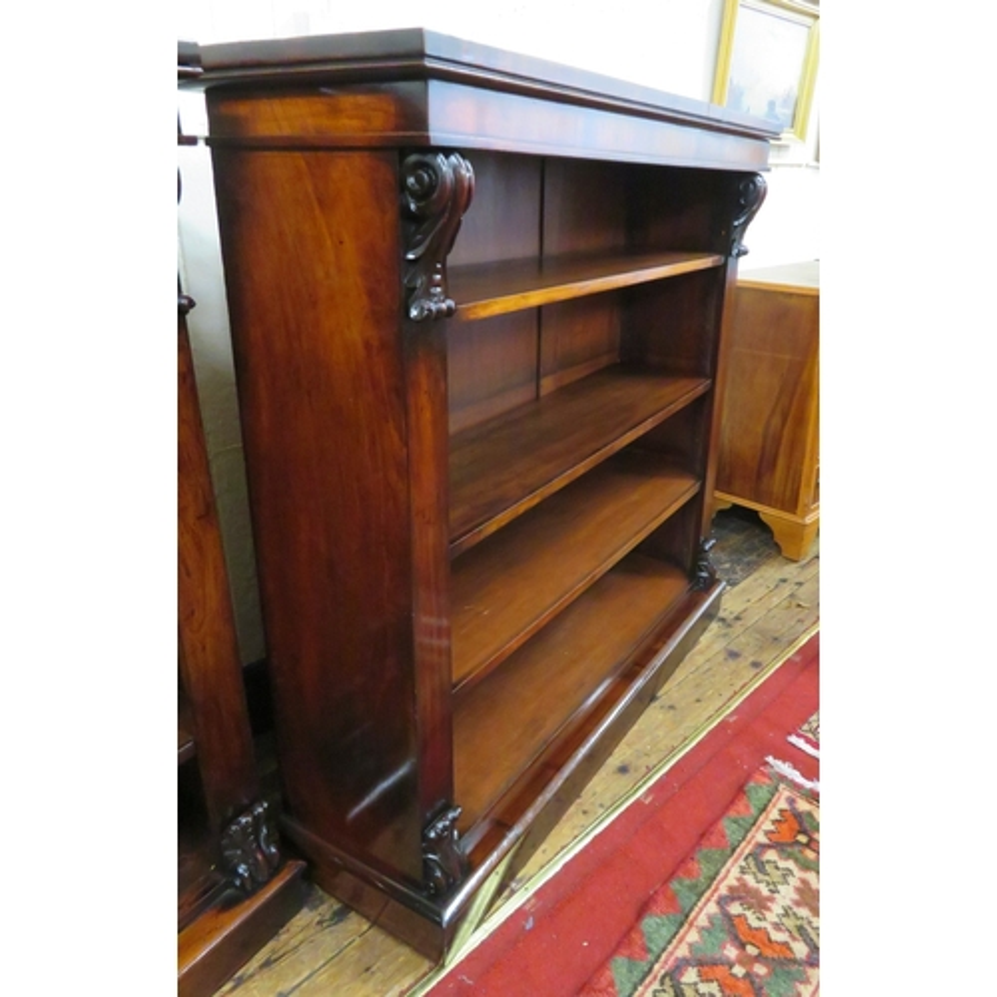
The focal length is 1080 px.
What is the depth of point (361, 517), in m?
1.31
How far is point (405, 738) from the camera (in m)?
1.39
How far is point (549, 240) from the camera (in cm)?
189.4
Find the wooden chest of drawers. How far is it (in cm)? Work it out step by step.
Pixel: (772, 403)
Endpoints: (776, 268), (780, 547)
Span in pixels = √((780 − 776)² + (547 − 268)²) = 279 px
True span ≈ 65.7 cm
Distance = focal length × true span ÷ span in pixels = 1080 × 65.7 ÷ 279 = 254.3 cm
